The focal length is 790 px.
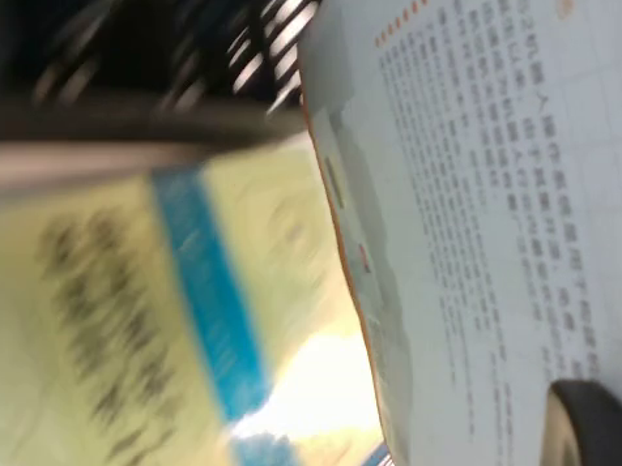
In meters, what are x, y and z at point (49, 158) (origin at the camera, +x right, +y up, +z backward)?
(-0.110, 0.031, -0.338)

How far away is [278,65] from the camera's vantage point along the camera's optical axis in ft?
1.50

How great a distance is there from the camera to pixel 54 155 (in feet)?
1.11

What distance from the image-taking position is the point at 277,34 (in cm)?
45.2

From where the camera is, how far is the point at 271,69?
1.485 ft

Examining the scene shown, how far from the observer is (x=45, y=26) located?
0.30 metres

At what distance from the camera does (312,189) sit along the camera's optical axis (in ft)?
1.61

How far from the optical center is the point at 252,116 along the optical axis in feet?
1.43

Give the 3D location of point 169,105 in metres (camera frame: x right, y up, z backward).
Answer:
(-0.066, 0.060, -0.373)

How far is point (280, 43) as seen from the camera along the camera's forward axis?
1.493ft

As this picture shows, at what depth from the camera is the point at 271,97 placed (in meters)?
0.45

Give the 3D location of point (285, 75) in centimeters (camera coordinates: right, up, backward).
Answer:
(-1.5, 9.2, -46.0)
